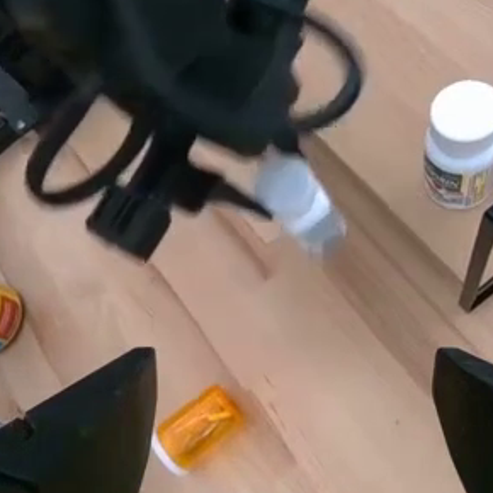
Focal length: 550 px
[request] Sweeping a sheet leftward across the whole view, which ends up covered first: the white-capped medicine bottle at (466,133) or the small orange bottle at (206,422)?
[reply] the white-capped medicine bottle
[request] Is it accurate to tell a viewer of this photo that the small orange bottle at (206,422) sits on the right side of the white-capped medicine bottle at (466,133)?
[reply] no
